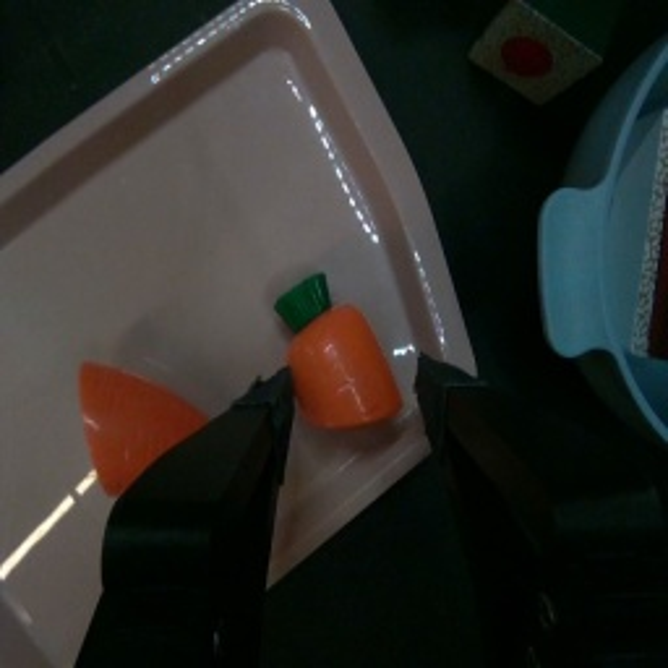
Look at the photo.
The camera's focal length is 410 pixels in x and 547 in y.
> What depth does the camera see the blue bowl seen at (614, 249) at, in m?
0.170 metres
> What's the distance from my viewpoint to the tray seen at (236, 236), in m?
0.164 metres
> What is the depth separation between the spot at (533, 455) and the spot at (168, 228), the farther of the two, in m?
0.081 metres
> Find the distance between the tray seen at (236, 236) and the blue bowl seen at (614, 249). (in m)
0.157 metres
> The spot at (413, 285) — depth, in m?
0.169 metres
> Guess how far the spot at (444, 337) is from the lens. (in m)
0.168 metres
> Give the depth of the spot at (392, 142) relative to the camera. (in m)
0.162 metres
